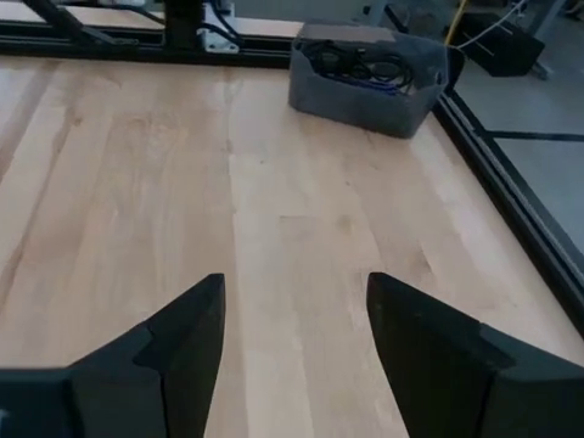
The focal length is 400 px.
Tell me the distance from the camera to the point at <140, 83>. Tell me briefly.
Maybe 51.3 centimeters.

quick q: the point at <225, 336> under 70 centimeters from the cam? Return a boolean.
true

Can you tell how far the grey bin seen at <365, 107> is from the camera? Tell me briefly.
Roughly 49.5 centimeters from the viewpoint.

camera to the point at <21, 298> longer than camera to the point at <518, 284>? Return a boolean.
false

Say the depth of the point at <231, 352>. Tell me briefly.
About 29.1 centimeters from the camera.

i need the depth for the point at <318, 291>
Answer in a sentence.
Its depth is about 34.1 centimeters.

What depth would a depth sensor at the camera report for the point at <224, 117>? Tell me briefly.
Somewhere near 48.9 centimeters.

